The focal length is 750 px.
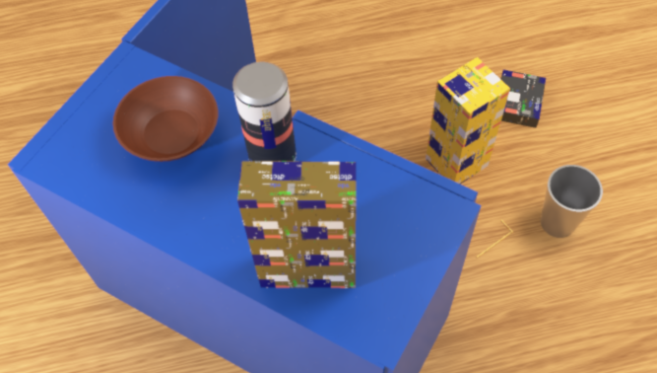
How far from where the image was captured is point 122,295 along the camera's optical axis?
42.30 inches

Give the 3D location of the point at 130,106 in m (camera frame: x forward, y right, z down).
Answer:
(0.855, -0.222, -0.090)

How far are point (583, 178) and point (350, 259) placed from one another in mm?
536

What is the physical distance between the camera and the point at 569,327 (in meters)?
1.067

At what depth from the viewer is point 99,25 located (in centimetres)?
138.9

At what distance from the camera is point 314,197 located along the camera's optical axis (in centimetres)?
60.9

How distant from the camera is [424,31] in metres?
1.363

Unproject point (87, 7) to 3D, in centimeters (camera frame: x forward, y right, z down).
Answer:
(141.2, -44.5, -33.0)

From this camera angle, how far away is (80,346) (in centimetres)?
107.6

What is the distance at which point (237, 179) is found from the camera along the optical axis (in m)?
0.828

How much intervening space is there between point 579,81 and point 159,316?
2.633 feet

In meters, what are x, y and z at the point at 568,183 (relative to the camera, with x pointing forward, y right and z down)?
(1.113, 0.361, -0.005)

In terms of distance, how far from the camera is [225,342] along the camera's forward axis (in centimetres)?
97.7

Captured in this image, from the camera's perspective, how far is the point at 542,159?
1214 mm
